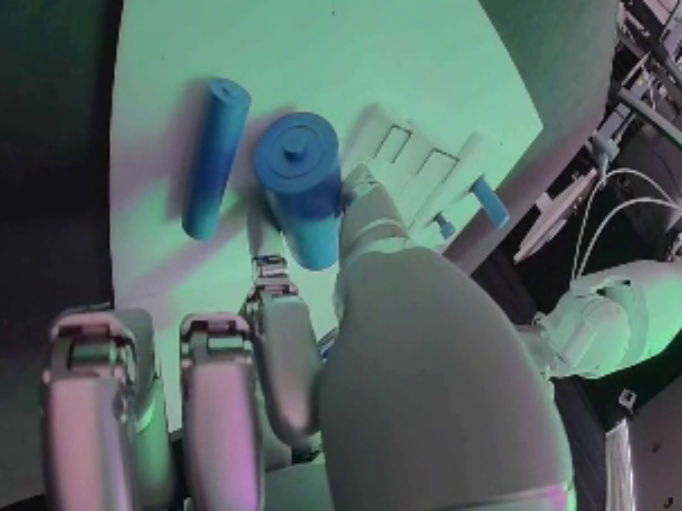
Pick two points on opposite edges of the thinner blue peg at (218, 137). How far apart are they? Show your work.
Real size ≈ 4.9 cm
Edge pixels: (195, 239), (232, 81)
Apparent size = √((232 − 195)² + (239 − 81)²) = 162 px
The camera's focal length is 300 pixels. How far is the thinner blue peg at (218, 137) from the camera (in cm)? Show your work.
Depth = focal length × real size / apparent size = 300 × 4.9 / 162 = 9.1 cm
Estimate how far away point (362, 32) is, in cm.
10.2
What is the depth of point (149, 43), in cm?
6.4
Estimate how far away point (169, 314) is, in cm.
15.3
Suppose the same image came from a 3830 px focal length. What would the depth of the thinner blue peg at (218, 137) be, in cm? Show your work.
Depth = focal length × real size / apparent size = 3830 × 4.9 / 162 = 115.8 cm
